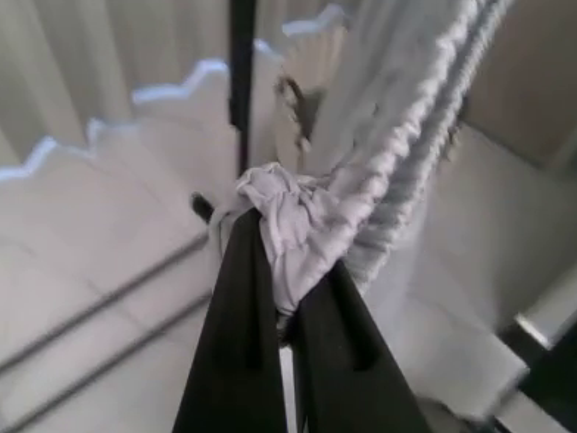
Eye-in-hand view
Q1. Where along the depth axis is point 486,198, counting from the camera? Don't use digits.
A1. One hundred forty-five centimetres.

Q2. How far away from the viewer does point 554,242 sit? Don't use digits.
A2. One hundred thirty-seven centimetres.

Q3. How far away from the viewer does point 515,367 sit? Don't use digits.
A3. One hundred fifteen centimetres.

